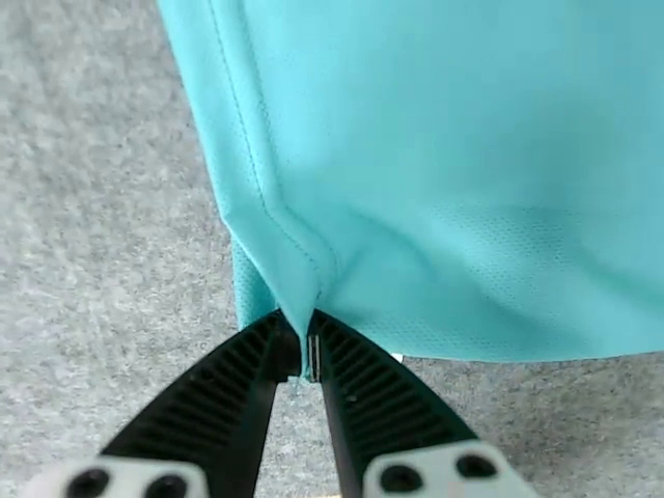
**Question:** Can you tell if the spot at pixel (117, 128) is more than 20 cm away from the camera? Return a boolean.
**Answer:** False

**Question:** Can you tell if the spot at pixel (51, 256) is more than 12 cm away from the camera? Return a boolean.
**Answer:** True

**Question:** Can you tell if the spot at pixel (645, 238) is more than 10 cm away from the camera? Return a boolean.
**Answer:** True

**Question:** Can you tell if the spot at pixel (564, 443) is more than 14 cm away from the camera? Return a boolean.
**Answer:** True

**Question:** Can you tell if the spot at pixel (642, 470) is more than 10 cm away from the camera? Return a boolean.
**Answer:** True

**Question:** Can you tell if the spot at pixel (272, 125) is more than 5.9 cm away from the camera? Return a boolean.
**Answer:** True

